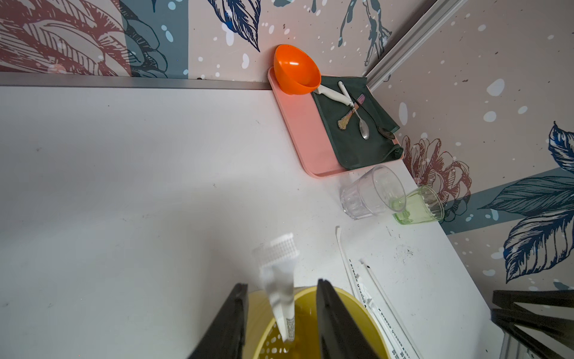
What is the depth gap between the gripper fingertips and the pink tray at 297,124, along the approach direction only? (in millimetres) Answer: 375 millimetres
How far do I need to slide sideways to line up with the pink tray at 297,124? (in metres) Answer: 0.032 metres to the right
